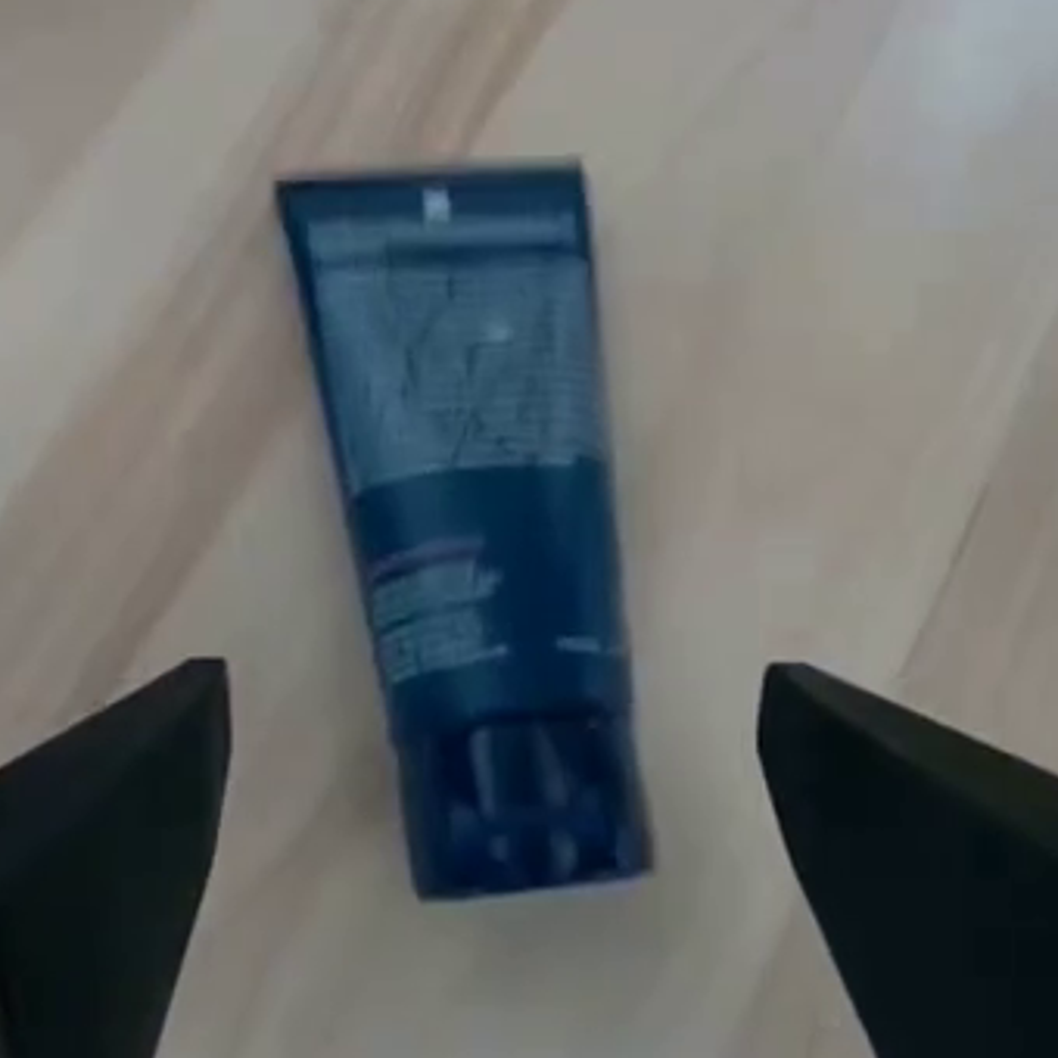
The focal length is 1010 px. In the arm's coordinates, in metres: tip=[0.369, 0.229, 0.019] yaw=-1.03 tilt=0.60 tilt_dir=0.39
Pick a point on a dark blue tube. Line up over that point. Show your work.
Dark blue tube: at (465, 477)
Where the gripper would land: (488, 713)
Error right in the image ≈ -0.003 m
Error up in the image ≈ 0.028 m
Image right, in the arm's axes = (cos(yaw), sin(yaw)) = (cos(-1.03), sin(-1.03)) = (0.515, -0.857)
Image up, in the arm's axes = (-sin(yaw), cos(yaw)) = (0.857, 0.515)
Move = error right * image right + error up * image up = -0.003 * (0.515, -0.857) + 0.028 * (0.857, 0.515) = (0.022, 0.017) m
New position = tip + move = (0.369, 0.229) + (0.022, 0.017) = (0.391, 0.246) m
Length of the move = sqrt(0.022^2 + 0.017^2) = 0.028 m
Lined up before moving (within 0.02 m)? 0.028 >= 0.02, so no
